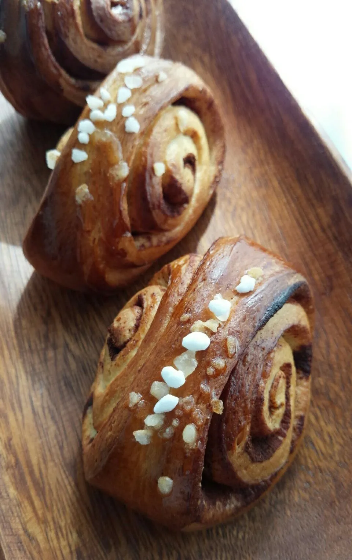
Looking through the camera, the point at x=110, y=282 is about 11.2 in away.
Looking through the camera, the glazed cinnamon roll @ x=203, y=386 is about 8.7 in away.
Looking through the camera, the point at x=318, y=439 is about 10.7 in away.
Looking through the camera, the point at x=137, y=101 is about 10.6 in away.
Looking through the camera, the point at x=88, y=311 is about 11.8 in away.
